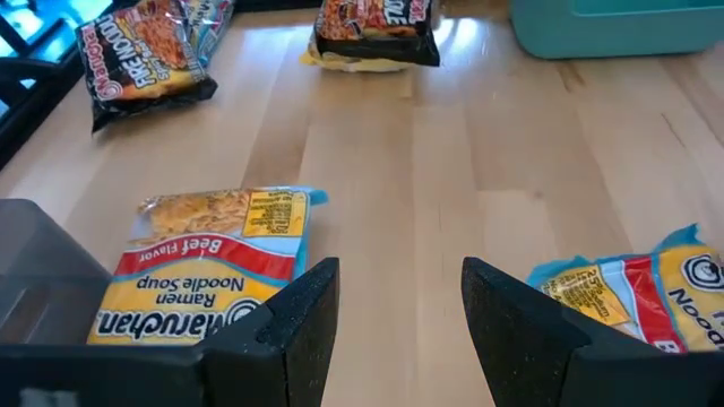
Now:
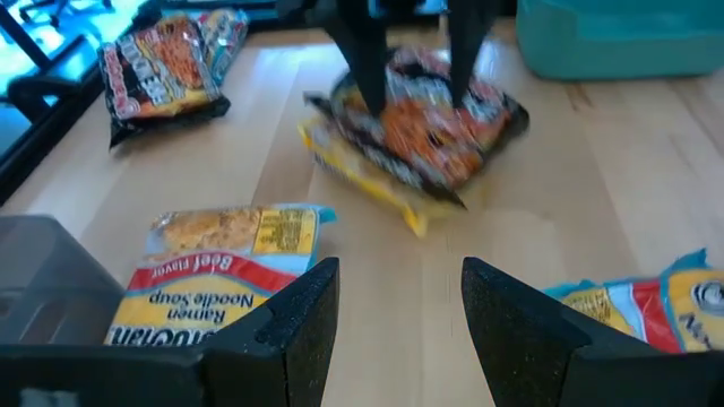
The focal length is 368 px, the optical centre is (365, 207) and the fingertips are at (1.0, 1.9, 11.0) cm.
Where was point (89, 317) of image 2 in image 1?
[75, 302]
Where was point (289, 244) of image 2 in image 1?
[279, 227]
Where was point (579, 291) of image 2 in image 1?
[572, 268]
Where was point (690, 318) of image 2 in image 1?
[680, 293]
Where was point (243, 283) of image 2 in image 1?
[233, 266]
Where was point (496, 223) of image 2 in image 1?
[487, 202]
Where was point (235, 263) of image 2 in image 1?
[225, 247]
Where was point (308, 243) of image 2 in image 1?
[299, 226]
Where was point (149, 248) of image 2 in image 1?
[136, 232]
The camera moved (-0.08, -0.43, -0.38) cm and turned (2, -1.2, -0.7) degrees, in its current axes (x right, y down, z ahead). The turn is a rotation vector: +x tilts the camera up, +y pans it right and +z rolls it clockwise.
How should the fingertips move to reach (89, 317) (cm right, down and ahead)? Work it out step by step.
Match in image 1: (75, 302)
Lens distortion: small
With the camera's turn undone = (75, 302) rotated by (-2, 1.2, 0.7) degrees = (83, 311)
Disparity in x = 83 − 89 = -6 px, too small to triangulate
Estimated depth ≈ 21.5 cm
Right of the camera ≈ -16.3 cm
Down from the camera ≈ 6.5 cm
From the fingertips = (right, down, depth) − fingertips = (-16.3, 6.5, 21.5) − (1.0, 1.9, 11.0) = (-17.3, 4.6, 10.5) cm
Would closing now pinch that exact spot? no
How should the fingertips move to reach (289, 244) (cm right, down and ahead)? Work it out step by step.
Match in image 1: (279, 227)
Lens distortion: small
With the camera's turn undone = (279, 227) rotated by (-2, 1.2, 0.7) degrees = (287, 239)
Disparity in y = 239 − 244 = -5 px, too small to triangulate
Estimated depth ≈ 23.4 cm
Right of the camera = (x − centre x) × depth ÷ focal length = (289 − 365) × 23.4 ÷ 368 = -4.8 cm
Down from the camera = (y − centre y) × depth ÷ focal length = (244 − 207) × 23.4 ÷ 368 = 2.4 cm
From the fingertips = (right, down, depth) − fingertips = (-4.8, 2.4, 23.4) − (1.0, 1.9, 11.0) = (-5.8, 0.5, 12.4) cm
Would closing now pinch that exact spot? no
